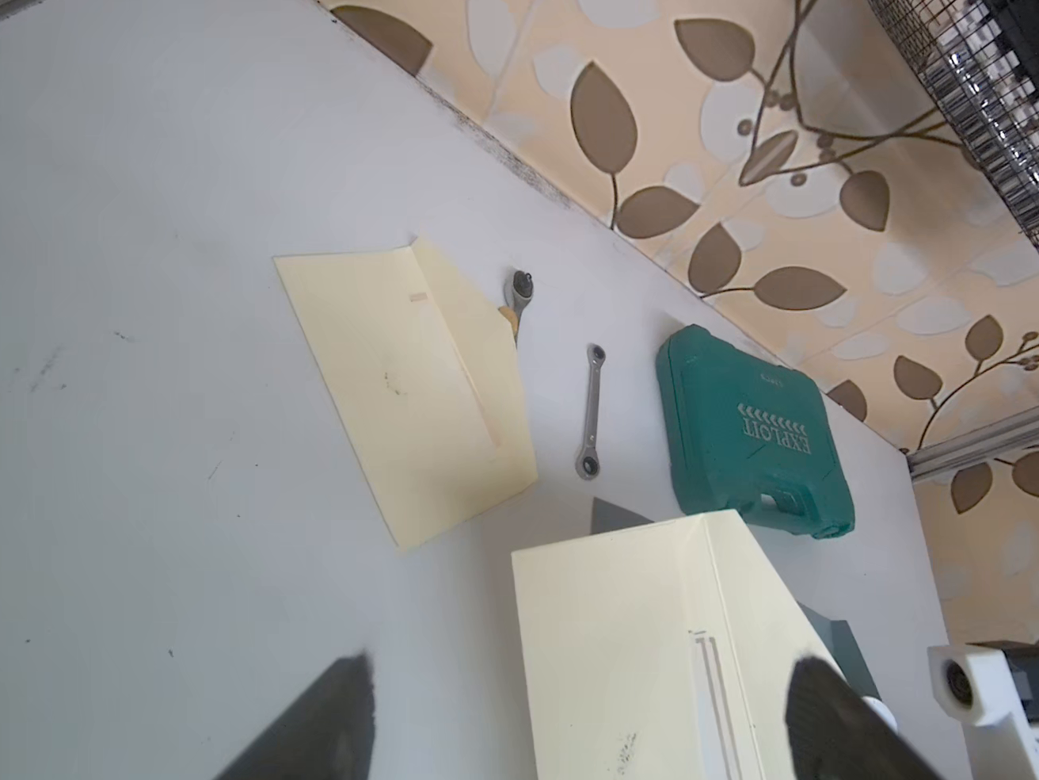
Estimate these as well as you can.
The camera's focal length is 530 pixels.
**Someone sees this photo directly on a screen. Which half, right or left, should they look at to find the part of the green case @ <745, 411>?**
right

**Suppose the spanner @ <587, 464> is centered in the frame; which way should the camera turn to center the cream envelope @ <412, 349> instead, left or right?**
left

